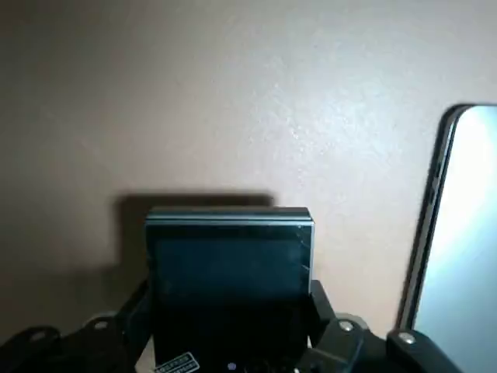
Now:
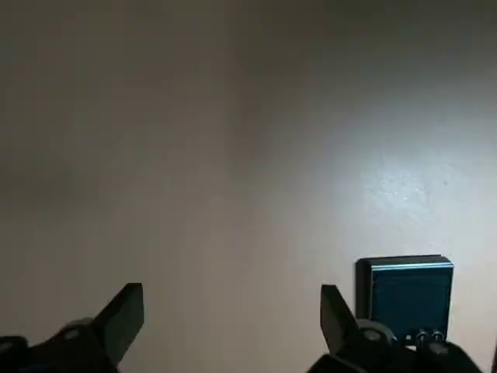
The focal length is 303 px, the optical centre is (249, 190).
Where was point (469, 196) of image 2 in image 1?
[358, 74]
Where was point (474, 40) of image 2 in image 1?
out of view
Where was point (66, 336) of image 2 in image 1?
on the gripper
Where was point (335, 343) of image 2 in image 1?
on the gripper
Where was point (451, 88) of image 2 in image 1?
out of view
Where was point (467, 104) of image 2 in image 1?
out of view
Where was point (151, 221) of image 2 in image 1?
out of view
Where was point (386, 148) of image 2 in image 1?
out of view
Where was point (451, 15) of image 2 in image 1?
out of view
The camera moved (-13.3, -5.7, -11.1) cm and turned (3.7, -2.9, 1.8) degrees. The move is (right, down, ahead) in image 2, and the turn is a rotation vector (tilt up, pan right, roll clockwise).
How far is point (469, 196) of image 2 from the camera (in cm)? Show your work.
Same point in image 1: (358, 74)
Lens distortion: small
Without the rotation = (358, 74) rotated by (-3.7, 2.9, -1.8) degrees = (370, 90)
Shift in y = 90 - 196 = -106 px
Pixels from centre = 90 - 190 = -100 px
Depth = (focal length × move down - pixels from centre × move ahead) / shift = (303 × (-5.7) - (-100) × (-11.1)) / (-106) = (-1727.1 - 1110) / (-106) = -2837.1 / (-106) = 26.8 cm
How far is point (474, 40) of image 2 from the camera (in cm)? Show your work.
Same point in image 1: out of view, so can't triangulate
Depth by eye ≈ 24.0 cm
